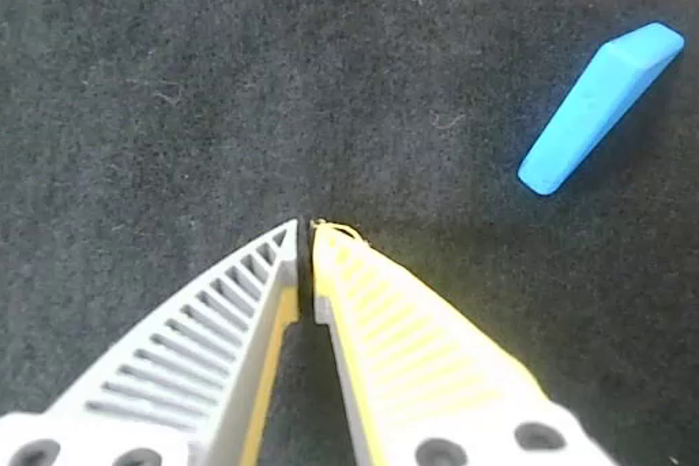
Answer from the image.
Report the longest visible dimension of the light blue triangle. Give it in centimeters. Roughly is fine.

5

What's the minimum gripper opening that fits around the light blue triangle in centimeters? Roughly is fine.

1

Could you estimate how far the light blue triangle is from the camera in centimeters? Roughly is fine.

12

